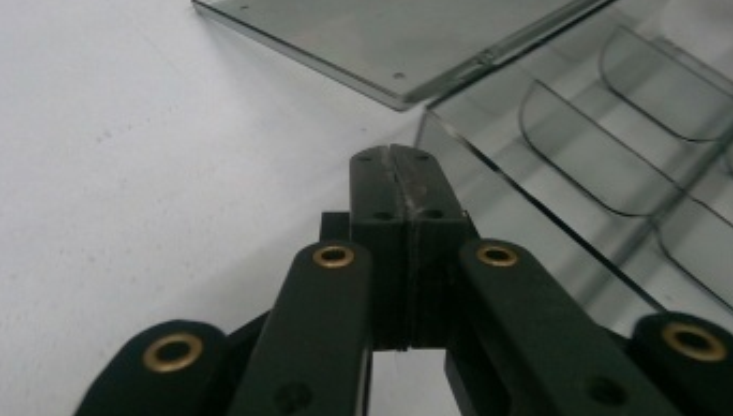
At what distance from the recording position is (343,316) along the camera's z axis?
0.06m

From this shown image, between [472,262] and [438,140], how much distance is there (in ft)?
0.16

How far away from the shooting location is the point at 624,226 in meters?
0.16

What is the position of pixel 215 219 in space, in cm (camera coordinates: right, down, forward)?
(-4.7, 0.4, 14.3)

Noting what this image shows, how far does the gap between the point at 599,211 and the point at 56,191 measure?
179mm

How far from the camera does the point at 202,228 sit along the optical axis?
0.462 ft

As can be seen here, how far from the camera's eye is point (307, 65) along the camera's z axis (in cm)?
18.6

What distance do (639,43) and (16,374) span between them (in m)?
0.28

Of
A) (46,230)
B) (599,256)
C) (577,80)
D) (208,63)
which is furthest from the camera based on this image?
(577,80)

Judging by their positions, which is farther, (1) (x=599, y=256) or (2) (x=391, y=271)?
(1) (x=599, y=256)

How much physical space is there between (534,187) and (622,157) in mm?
44

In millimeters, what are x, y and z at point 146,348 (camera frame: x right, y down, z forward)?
(-29, 19, 61)

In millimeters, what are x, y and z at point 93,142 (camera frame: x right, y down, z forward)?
(-90, -21, 152)

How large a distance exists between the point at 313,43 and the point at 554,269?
12.9 cm

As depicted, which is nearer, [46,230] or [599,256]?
[46,230]

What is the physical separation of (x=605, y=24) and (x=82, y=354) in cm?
20.6

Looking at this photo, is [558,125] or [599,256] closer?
[599,256]

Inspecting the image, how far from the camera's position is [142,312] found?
124 millimetres

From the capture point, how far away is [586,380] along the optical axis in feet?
0.17

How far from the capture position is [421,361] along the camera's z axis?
12.8 centimetres

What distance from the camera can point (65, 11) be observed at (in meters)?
0.18

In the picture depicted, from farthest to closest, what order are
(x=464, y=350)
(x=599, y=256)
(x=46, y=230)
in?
1. (x=599, y=256)
2. (x=46, y=230)
3. (x=464, y=350)

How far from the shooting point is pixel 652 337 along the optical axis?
2.43 inches
